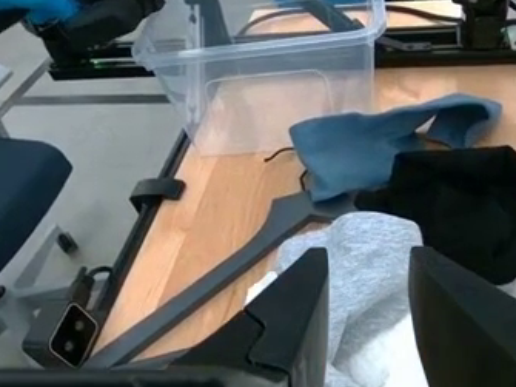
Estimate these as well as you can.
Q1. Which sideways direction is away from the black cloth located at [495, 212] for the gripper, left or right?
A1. left

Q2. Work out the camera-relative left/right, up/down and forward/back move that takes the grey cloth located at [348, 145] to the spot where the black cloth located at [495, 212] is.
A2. right by 11.4 centimeters; down by 6.2 centimeters; back by 10.6 centimeters

